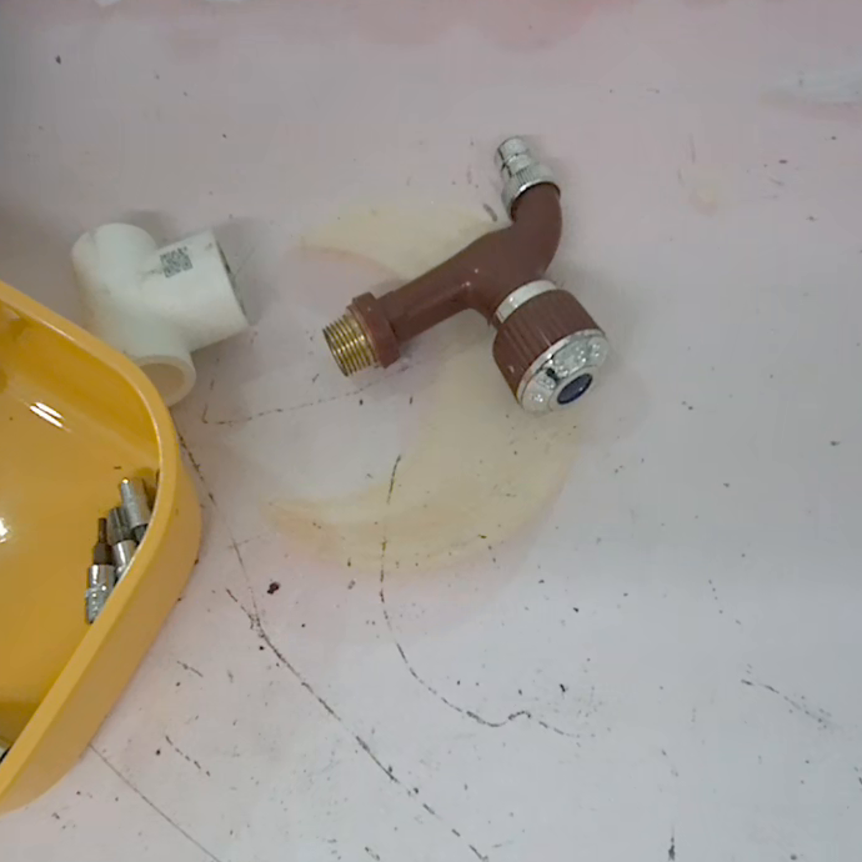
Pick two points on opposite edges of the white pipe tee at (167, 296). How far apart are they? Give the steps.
Actual span ≈ 6.2 cm
Endpoints: (93, 227), (218, 343)
Span in pixels = sqrt((218 - 93)^2 + (343 - 227)^2) = 171 px
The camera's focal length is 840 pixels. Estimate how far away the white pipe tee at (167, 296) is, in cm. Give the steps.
Distance from the camera = focal length * actual span / span in pixels = 840 * 6.2 / 171 = 30.5 cm
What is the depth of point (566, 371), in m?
0.300
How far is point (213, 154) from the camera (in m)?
0.367
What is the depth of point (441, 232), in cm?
35.1
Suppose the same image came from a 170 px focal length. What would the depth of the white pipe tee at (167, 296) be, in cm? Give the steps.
Distance from the camera = focal length * actual span / span in pixels = 170 * 6.2 / 171 = 6.2 cm
